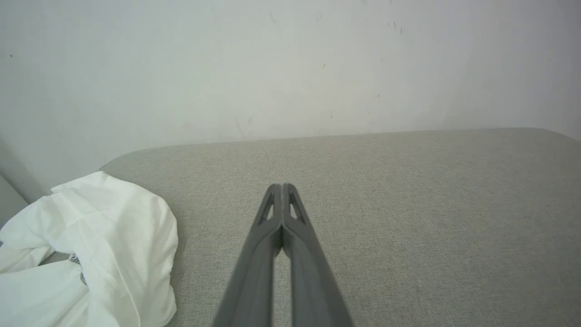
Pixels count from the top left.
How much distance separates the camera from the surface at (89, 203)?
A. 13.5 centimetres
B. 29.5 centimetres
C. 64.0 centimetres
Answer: B
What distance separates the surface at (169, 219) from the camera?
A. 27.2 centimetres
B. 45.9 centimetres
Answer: A
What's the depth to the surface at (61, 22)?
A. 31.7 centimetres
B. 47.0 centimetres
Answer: B
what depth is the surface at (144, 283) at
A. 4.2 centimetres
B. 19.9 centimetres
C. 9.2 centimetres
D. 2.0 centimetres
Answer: B
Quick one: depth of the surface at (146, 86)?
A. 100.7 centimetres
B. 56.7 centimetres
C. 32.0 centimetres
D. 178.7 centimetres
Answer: B
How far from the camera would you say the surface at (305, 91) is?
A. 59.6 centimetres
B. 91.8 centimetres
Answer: A
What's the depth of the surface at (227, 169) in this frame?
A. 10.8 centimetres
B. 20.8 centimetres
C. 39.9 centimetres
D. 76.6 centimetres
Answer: C
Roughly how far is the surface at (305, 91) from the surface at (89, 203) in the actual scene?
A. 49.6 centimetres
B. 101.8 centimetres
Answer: A
